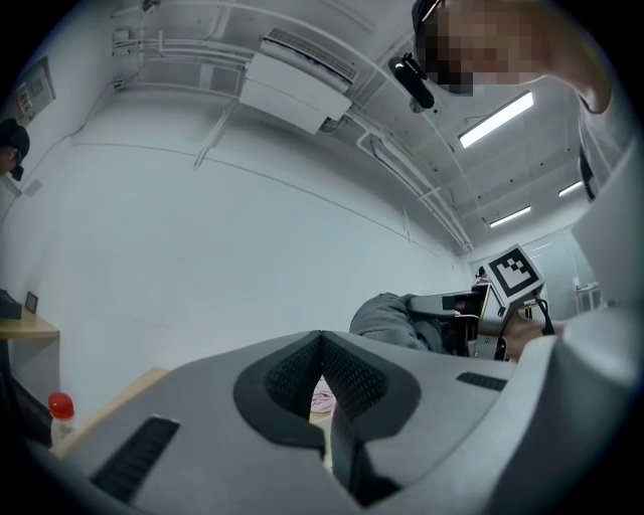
Measured from the camera, the farther of the surface at column 245, row 124 and the surface at column 396, row 155 is the surface at column 396, row 155.
The surface at column 296, row 173 sits 1.37 m from the camera.
Between the surface at column 357, row 156 and the surface at column 381, row 132, the one that comes first in depth is the surface at column 381, row 132.
The range from the camera to the surface at column 386, row 280 is 1.57 m.
